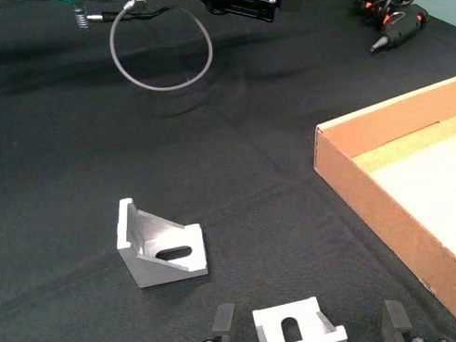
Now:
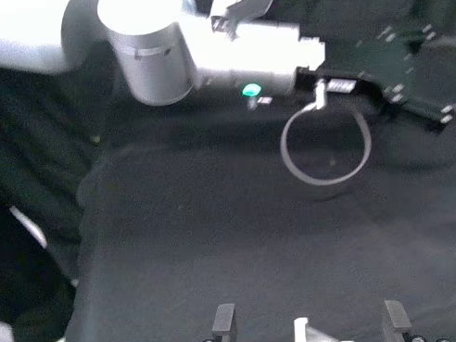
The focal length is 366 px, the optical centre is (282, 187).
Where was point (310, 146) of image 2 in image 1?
[166, 71]
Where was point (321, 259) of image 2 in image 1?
[172, 164]
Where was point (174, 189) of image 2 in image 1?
[9, 128]
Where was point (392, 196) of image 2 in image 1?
[249, 102]
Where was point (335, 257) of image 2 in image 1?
[187, 160]
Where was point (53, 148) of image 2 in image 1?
out of view
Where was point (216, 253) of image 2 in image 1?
[56, 178]
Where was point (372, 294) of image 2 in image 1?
[224, 184]
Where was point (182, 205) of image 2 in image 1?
[18, 142]
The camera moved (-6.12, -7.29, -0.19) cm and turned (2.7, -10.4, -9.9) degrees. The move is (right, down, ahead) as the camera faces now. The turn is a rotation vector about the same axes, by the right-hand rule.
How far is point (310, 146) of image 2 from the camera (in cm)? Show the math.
Match in image 1: (166, 71)
Lens distortion: small
With the camera's turn undone = (166, 71) rotated by (-2.7, 10.4, 9.9) degrees = (256, 82)
Disparity in y = 82 - 146 = -64 px
Pixels from centre = 82 - 187 = -105 px
Depth = (focal length · move down - pixels from centre · move ahead) / disparity = (366 · (-7.29) - (-105) · (-0.19)) / (-64) = (-2668.14 - 19.95) / (-64) = -2688.09 / (-64) = 42.0 cm
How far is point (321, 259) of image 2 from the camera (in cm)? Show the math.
Match in image 1: (172, 164)
Lens distortion: small
With the camera's turn undone = (172, 164) rotated by (-2.7, 10.4, 9.9) degrees = (245, 169)
Disparity in y = 169 - 259 = -90 px
Pixels from centre = 169 - 187 = -18 px
Depth = (focal length · move down - pixels from centre · move ahead) / disparity = (366 · (-7.29) - (-18) · (-0.19)) / (-90) = (-2668.14 - 3.42) / (-90) = -2671.56 / (-90) = 29.7 cm
